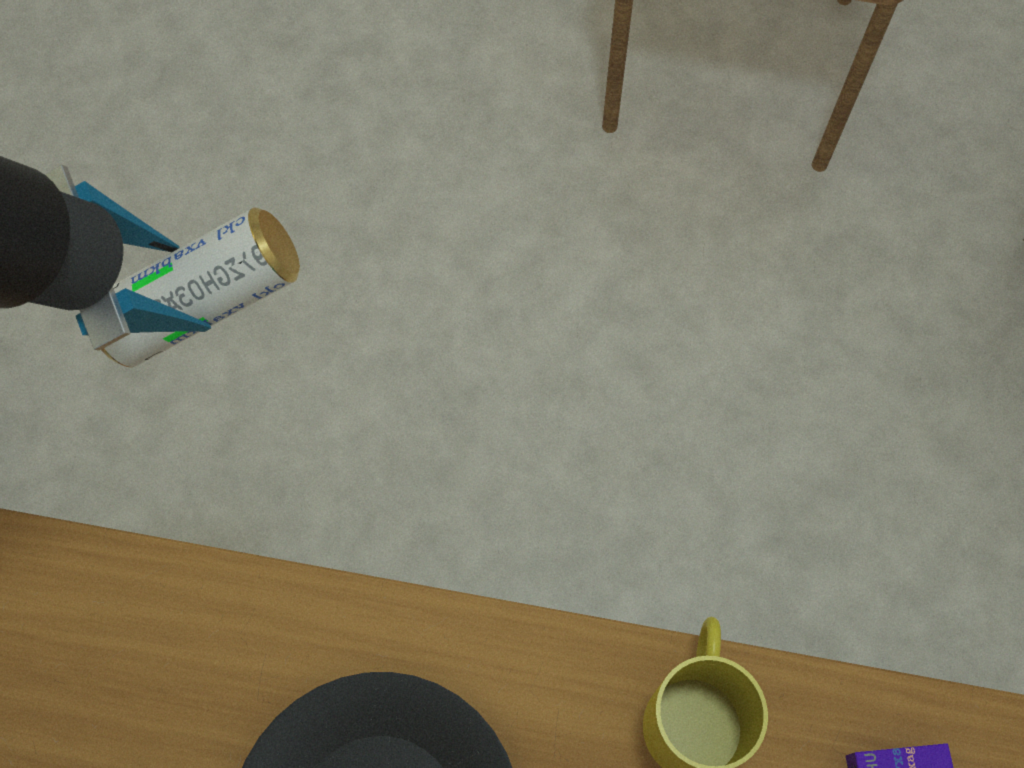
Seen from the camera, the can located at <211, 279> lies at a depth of 2.4 feet.
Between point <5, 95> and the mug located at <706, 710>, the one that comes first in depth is the mug located at <706, 710>.
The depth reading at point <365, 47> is 7.1 feet.
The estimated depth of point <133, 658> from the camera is 3.0 feet.
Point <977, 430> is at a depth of 6.1 feet.
